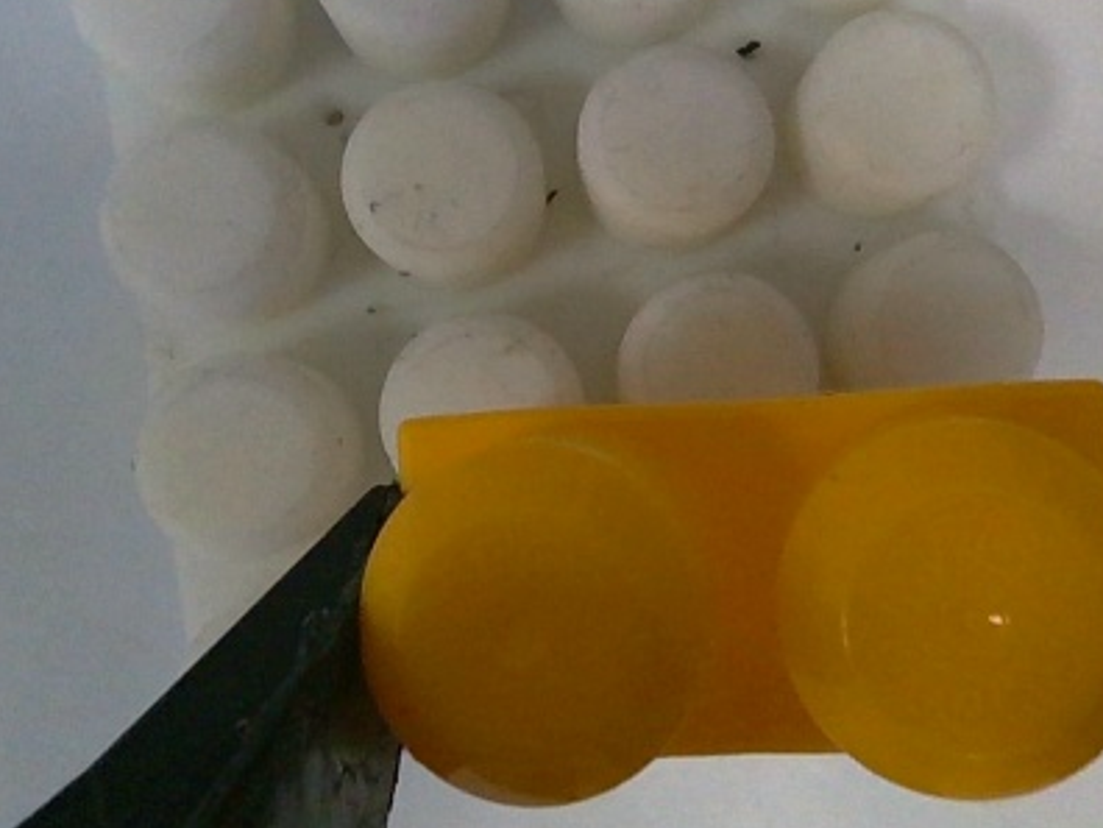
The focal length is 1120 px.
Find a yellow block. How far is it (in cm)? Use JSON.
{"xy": [906, 578], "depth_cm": 7.6}
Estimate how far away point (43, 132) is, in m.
0.166
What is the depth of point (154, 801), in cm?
6.3
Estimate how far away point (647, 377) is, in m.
0.145
